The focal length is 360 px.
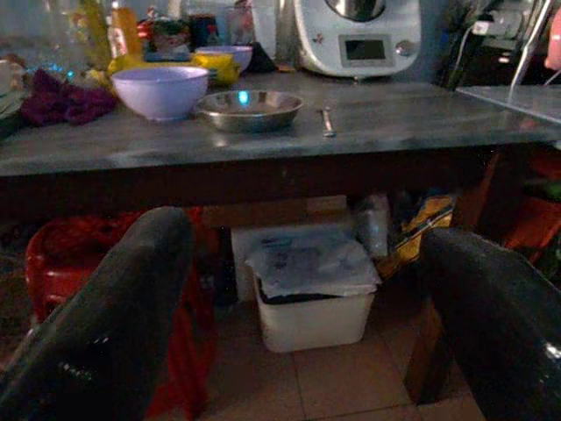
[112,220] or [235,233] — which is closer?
[112,220]

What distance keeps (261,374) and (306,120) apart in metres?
0.729

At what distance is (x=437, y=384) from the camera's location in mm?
840

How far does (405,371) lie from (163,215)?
3.421 feet

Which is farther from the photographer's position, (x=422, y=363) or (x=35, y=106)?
(x=422, y=363)

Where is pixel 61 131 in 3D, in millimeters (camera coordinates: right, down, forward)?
(-314, -110, 508)

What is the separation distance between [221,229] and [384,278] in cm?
51.4

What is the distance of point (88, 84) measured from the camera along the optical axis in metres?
0.616

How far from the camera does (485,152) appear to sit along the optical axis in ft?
1.661

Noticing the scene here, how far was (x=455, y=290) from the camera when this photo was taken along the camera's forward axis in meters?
0.083

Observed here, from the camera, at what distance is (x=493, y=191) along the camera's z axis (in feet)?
1.814

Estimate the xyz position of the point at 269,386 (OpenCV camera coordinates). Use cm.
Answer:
(-3.1, 47.2, 93.5)

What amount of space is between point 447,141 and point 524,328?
1.535 ft

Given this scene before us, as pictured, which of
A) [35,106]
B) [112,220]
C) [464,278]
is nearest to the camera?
[464,278]

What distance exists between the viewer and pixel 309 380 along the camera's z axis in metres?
0.947

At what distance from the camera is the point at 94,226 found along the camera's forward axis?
28.57 inches

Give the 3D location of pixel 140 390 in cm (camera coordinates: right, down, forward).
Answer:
(-2.7, 3.5, 6.8)

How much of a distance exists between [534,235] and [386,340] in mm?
509

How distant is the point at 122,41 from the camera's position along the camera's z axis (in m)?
0.770

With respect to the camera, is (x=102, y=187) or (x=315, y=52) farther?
(x=315, y=52)

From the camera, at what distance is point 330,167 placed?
0.469m

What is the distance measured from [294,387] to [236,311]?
1.055 feet

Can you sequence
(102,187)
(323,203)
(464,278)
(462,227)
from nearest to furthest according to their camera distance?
1. (464,278)
2. (102,187)
3. (462,227)
4. (323,203)
